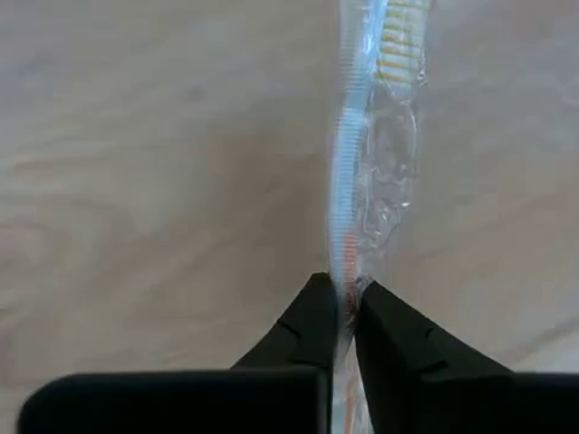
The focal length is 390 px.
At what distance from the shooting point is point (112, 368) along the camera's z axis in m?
0.121

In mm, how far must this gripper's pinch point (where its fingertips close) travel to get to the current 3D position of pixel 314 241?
19

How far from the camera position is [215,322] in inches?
4.80

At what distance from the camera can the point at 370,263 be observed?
124 millimetres

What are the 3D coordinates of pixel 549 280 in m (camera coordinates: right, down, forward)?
(0.092, 0.022, 0.132)

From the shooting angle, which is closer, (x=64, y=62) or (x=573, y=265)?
(x=64, y=62)

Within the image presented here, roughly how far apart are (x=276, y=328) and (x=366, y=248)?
0.057m

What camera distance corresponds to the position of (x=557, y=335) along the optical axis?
13.6 cm

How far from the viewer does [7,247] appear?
11.2 cm

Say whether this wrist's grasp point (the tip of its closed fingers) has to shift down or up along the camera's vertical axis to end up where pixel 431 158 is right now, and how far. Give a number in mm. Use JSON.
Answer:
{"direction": "up", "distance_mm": 38}

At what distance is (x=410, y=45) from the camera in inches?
4.50

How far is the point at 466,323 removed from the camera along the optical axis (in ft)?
0.431

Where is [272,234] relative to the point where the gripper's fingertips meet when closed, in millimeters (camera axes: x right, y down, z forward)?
(-20, -15, 11)

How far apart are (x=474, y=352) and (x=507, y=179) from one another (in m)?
0.082

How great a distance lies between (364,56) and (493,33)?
42 mm

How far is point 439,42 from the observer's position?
0.378 feet

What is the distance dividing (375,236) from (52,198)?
0.094 meters

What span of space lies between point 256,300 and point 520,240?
0.091 meters

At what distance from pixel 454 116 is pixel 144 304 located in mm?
111

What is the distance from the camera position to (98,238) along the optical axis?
11.4cm

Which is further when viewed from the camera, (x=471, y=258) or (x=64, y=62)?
(x=471, y=258)

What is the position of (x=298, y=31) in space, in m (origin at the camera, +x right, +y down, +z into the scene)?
(0.003, -0.052, 0.111)

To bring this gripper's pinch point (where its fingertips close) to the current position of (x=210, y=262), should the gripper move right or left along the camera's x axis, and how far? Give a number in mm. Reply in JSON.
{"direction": "left", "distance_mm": 39}

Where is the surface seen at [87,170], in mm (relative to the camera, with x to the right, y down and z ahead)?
(-56, -13, 111)
